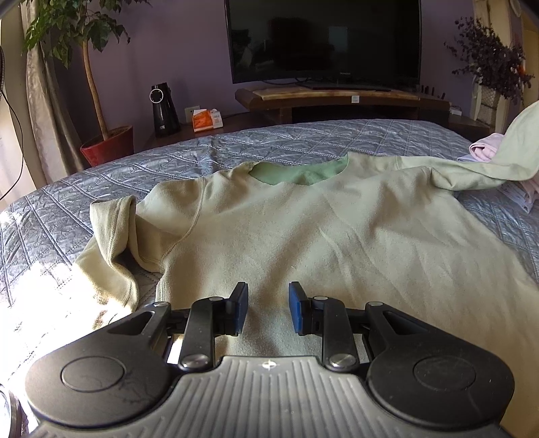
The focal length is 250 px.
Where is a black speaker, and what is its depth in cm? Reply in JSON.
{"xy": [165, 117], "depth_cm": 99.4}
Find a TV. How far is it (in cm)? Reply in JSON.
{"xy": [356, 41], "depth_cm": 90.9}
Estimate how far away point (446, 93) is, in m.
1.355
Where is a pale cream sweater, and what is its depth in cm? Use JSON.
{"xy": [382, 230], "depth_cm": 21.2}
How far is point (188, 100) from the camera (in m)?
1.170
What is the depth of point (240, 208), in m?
0.264
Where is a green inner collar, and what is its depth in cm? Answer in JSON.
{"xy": [272, 174], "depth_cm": 33.2}
